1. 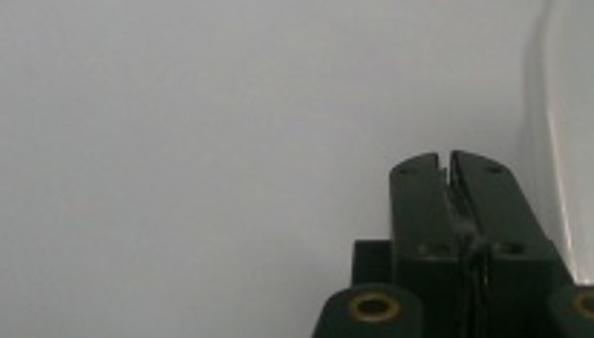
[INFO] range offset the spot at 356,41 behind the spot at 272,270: 0.03 metres
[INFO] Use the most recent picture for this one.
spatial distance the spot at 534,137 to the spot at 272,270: 0.08 metres
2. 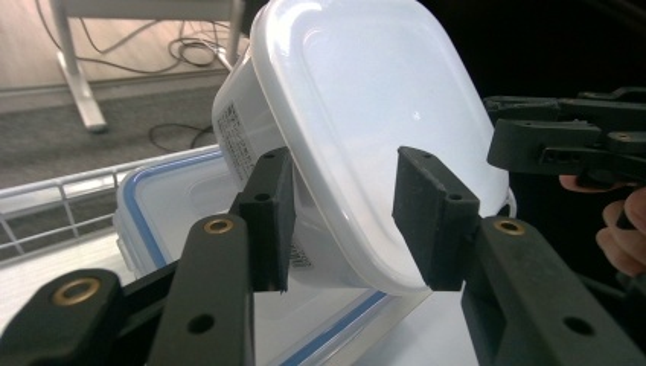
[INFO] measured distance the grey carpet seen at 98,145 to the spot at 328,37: 1.37 metres
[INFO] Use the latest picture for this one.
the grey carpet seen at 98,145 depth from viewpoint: 1.24 metres
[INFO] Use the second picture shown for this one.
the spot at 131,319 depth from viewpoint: 0.06 metres
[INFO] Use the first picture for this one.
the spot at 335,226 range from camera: 0.16 metres
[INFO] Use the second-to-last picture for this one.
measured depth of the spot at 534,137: 0.16 metres
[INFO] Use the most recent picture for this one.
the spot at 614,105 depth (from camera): 0.17 metres
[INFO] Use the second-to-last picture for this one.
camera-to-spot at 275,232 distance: 0.17 metres
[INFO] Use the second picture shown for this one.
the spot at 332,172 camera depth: 0.13 metres
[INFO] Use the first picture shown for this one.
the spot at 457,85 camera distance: 0.18 metres
